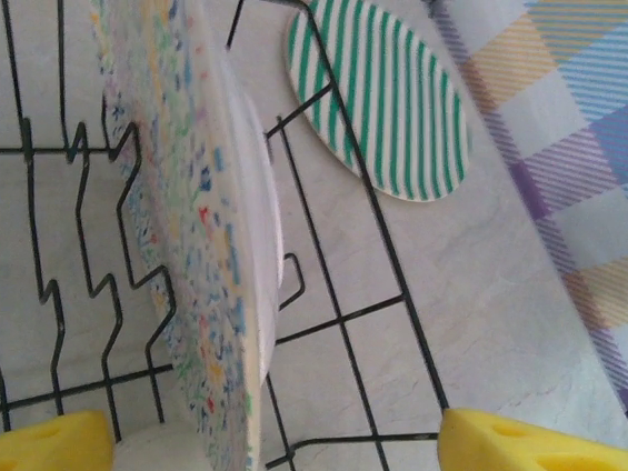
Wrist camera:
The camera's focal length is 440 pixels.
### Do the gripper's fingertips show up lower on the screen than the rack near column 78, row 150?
yes

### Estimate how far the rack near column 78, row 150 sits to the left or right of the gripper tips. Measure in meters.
left 0.125 meters

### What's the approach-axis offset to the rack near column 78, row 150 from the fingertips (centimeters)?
approx. 21.8 centimeters

